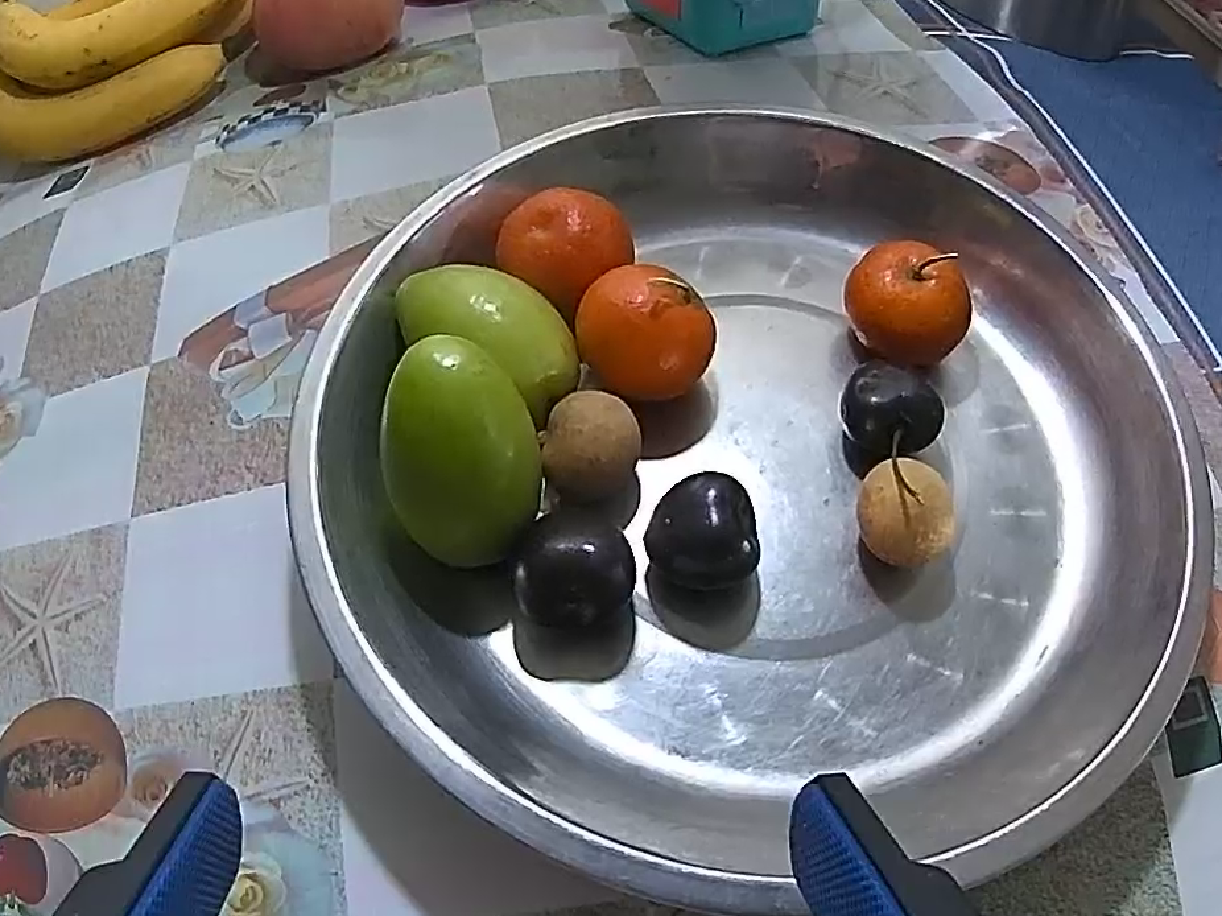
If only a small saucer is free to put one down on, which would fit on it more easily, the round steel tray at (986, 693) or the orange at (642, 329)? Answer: the orange
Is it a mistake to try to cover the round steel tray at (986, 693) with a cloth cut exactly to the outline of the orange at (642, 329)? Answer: yes
